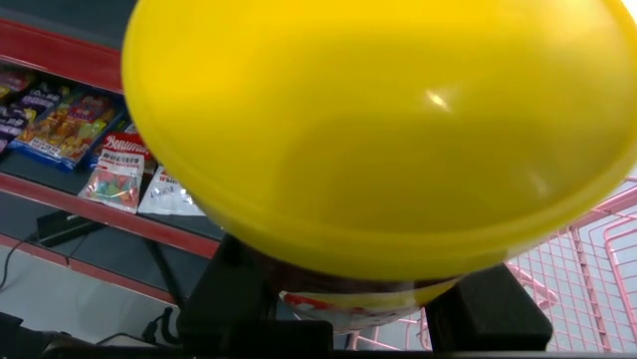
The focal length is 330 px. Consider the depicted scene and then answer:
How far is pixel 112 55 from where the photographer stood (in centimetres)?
30.0

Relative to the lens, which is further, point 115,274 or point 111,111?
point 115,274

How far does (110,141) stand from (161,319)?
59.9 centimetres

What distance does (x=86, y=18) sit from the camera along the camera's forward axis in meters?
0.320

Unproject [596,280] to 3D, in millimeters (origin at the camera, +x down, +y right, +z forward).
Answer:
(189, 522, 599)

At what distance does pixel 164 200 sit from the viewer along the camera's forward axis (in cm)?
66.2

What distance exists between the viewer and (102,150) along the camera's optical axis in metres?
0.725

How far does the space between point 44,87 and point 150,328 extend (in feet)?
2.408

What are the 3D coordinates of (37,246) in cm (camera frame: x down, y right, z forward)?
(21.0, -86.1, 100.3)

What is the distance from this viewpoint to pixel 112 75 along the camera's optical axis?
0.311m

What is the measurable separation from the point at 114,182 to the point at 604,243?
985 mm

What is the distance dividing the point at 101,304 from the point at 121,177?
60.3 cm

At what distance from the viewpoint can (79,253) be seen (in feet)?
3.323

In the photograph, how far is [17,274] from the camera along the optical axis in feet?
3.470

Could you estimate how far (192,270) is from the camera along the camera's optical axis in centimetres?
100.5

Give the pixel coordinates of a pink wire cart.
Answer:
[597,279]

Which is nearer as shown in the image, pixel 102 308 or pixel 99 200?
pixel 99 200
